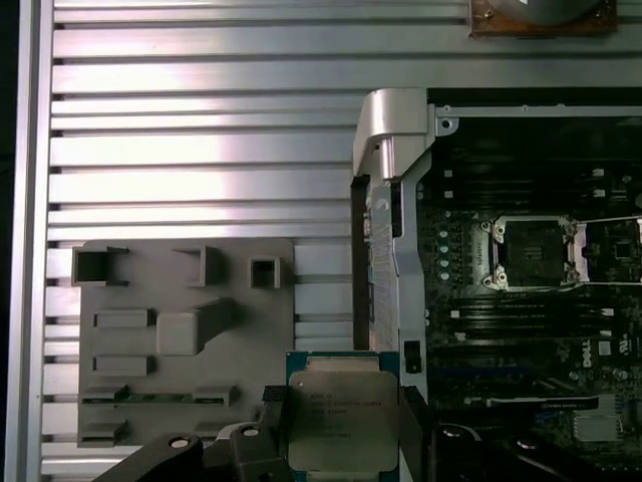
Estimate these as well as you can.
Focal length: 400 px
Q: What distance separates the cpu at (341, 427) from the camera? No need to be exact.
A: 15 centimeters.
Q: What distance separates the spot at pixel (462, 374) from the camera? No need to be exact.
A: 37 centimeters.
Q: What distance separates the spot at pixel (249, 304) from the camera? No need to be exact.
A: 41 centimeters.
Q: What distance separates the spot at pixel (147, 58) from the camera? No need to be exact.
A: 43 centimeters.
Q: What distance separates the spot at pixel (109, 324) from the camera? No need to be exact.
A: 40 centimeters.
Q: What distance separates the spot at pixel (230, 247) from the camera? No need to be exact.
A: 41 centimeters.
